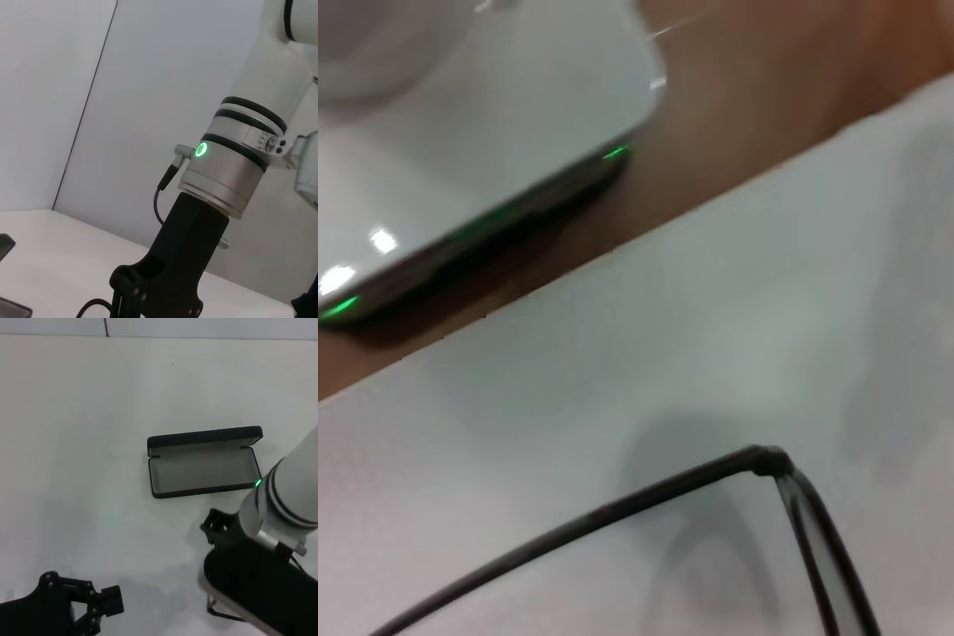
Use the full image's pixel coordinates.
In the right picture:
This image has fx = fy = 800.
Input: How far is pixel column 916, row 403 from where the picture was taken? Round it. Don't use digits.
Output: twenty-one centimetres
Input: Looking from the camera, how much further away is pixel column 489, row 200 than pixel column 878, row 342? Round it. Don't use digits.
Output: thirty-nine centimetres
Input: What's the depth to pixel column 464, row 231? Round it. Don't use digits.
Output: sixty-one centimetres
